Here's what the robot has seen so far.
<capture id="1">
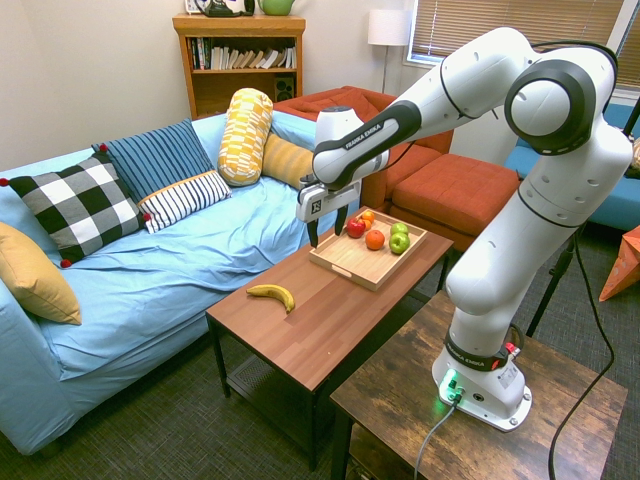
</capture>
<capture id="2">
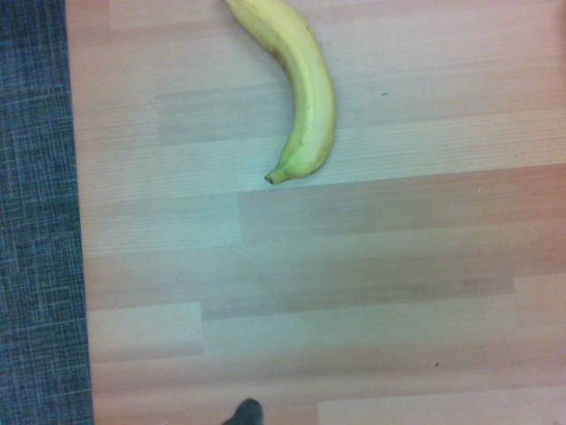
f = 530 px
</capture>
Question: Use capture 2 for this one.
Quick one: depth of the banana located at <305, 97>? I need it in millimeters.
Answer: The depth of the banana located at <305, 97> is 404 millimetres.

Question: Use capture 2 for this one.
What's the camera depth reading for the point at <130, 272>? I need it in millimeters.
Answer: The camera sees the point at <130, 272> at a depth of 440 millimetres.

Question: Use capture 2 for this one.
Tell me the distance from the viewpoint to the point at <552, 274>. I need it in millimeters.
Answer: Along the camera's viewing axis, the point at <552, 274> is 429 millimetres out.

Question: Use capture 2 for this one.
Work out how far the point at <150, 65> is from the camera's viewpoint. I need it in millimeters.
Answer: The estimated depth of the point at <150, 65> from the camera is 445 millimetres.

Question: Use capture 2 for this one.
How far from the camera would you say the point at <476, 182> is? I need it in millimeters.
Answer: The point at <476, 182> appears at a camera distance of 434 millimetres.

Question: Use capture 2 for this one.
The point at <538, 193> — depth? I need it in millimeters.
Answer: The distance between the camera and the point at <538, 193> comes out to 432 millimetres.

